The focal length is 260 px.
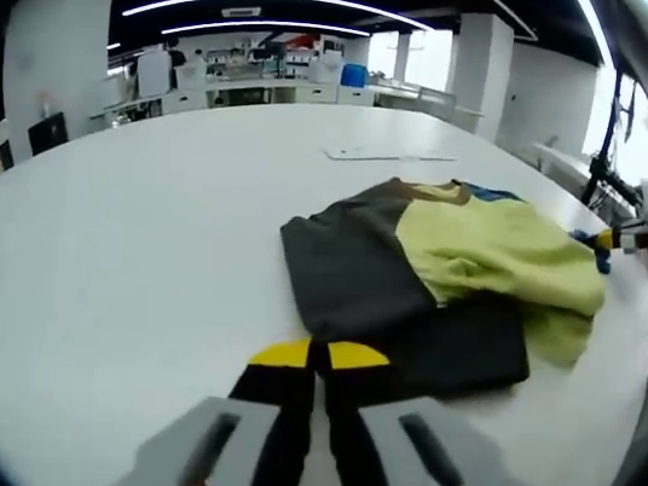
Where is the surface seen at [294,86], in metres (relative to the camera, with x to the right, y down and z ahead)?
(-0.254, -1.387, 1.952)

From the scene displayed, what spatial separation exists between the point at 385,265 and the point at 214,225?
0.537ft

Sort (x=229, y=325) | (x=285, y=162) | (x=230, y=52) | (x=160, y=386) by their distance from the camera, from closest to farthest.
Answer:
(x=160, y=386)
(x=229, y=325)
(x=285, y=162)
(x=230, y=52)

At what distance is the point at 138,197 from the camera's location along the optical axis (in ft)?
0.87

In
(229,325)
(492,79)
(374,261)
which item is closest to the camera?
(229,325)

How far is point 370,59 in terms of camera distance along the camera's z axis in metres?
5.46

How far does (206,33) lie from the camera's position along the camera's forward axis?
13.205 ft

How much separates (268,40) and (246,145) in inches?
257.41

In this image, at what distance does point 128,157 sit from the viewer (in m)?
0.38

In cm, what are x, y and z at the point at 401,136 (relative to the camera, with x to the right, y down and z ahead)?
(20.1, -27.0, 58.8)

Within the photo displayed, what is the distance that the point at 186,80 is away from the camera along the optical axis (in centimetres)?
161.4

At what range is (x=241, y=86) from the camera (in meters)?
1.89

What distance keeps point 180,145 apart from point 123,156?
0.14m

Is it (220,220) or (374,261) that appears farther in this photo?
(220,220)

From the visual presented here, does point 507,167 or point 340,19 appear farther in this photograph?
point 340,19

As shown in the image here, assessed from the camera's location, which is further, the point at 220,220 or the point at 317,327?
the point at 220,220

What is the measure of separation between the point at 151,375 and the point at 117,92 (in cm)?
247.3

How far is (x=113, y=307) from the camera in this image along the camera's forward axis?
0.14 m

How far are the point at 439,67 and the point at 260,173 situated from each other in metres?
5.84

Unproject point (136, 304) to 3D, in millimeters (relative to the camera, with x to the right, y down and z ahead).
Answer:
(-140, 47, 149)

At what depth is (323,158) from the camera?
1.300ft

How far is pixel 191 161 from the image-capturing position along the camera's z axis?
0.36 m

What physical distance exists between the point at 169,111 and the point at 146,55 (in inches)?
23.60
